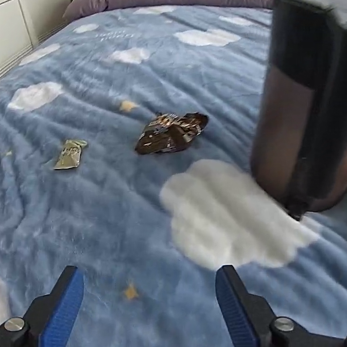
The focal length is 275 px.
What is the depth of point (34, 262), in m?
0.294
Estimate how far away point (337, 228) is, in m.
0.262
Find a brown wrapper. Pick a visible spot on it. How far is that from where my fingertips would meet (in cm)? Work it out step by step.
Where the fingertips would meet: pixel (151, 274), depth ≈ 12.9 cm
Brown wrapper: pixel (171, 133), depth ≈ 34.4 cm
Forward = object depth - fingertip depth = 34.4 - 12.9 = 21.5 cm
Right of the fingertips ≈ 2.8 cm
Down from the fingertips ≈ -12.0 cm
Distance = √(forward² + right² + down²) = √(21.5² + 2.8² + (-12.0)²) = 24.8 cm
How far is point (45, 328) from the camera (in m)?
0.074
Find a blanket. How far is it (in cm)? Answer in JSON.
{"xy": [78, 213], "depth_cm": 32.6}
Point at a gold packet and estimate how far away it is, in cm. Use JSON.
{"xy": [70, 154], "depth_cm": 38.0}
